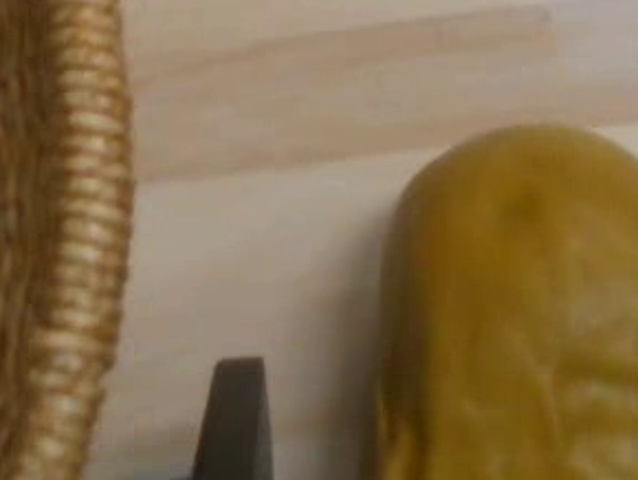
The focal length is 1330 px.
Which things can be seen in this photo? Woven basket, rounded yellow-brown object, dark gripper finger, pale wooden surface
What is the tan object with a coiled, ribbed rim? It looks like a woven basket.
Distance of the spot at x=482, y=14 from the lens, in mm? 242
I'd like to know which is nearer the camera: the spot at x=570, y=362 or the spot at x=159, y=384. spot at x=570, y=362
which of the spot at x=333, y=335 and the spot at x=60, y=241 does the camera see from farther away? spot at x=333, y=335
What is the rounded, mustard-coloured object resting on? A pale wooden surface
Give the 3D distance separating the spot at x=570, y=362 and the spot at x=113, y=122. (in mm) 70
